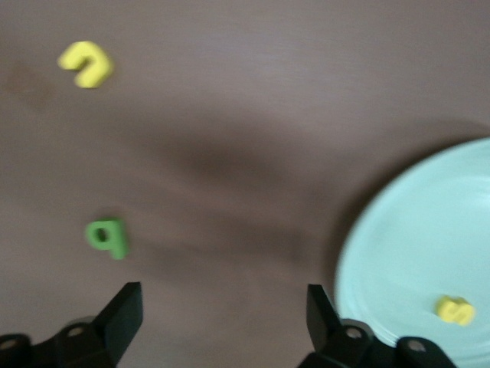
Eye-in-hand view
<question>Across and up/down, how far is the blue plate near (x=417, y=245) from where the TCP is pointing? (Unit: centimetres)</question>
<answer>right: 13.7cm, then up: 0.9cm</answer>
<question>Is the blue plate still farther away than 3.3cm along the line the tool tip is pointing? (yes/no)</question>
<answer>yes</answer>
